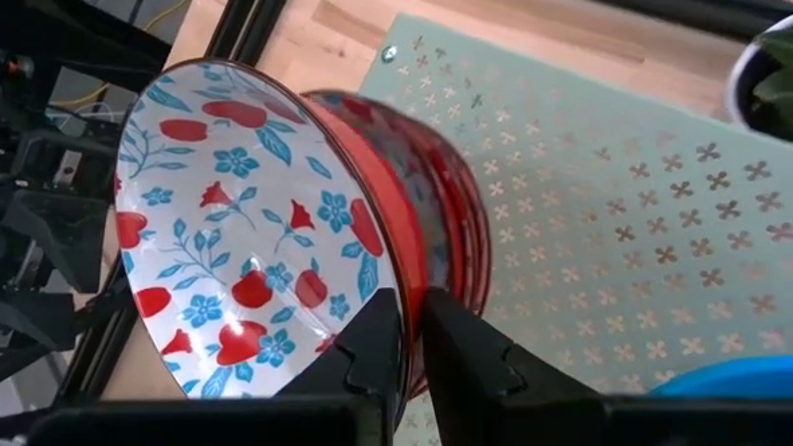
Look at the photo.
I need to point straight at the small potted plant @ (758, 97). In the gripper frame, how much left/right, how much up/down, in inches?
6.7 in right, 1.7 in up
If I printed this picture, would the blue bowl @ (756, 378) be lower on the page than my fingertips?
yes
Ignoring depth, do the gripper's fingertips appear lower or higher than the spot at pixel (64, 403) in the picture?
higher
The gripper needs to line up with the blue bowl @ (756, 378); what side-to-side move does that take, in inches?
3.5 in right
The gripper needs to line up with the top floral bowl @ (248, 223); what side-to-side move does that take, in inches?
2.2 in left
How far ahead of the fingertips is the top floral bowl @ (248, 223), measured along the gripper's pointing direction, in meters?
0.056 m
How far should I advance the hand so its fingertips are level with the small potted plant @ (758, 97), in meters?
0.116 m
